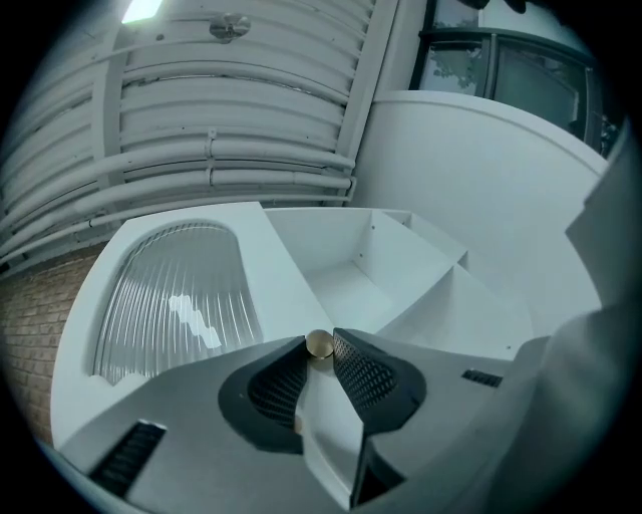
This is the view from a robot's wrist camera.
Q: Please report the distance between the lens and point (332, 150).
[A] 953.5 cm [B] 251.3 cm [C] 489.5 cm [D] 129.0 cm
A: [D] 129.0 cm
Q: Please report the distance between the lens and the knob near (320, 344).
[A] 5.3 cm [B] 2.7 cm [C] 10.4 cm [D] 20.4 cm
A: [C] 10.4 cm
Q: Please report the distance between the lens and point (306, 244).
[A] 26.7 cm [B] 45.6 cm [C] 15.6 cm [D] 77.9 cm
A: [B] 45.6 cm
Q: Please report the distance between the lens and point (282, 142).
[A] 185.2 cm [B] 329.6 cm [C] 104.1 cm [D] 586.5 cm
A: [C] 104.1 cm
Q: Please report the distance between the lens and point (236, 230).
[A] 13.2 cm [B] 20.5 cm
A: [B] 20.5 cm
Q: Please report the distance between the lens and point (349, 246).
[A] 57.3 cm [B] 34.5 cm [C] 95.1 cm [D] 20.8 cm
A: [A] 57.3 cm
